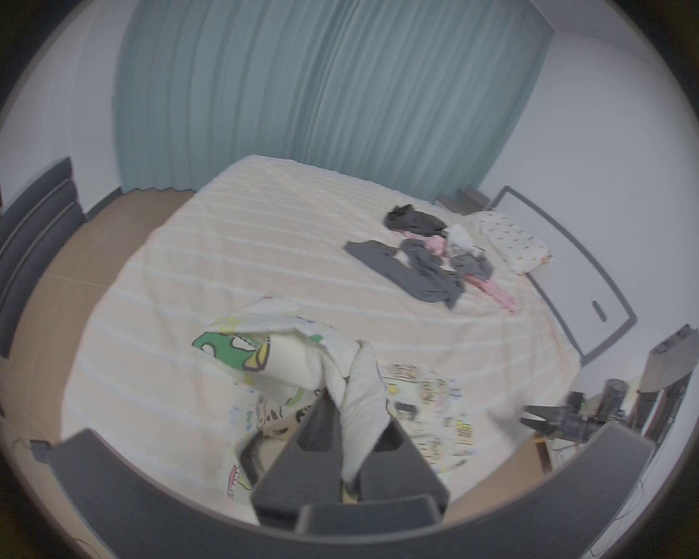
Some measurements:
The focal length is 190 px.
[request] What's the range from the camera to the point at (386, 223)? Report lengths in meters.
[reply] 0.708 m
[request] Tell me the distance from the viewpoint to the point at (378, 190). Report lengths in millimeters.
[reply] 1064 mm
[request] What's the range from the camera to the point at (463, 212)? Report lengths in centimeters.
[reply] 151.9 cm
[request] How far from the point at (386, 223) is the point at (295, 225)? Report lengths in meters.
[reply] 0.353 m
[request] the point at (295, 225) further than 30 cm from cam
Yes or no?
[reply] Yes
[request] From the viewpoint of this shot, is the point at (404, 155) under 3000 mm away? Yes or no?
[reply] Yes
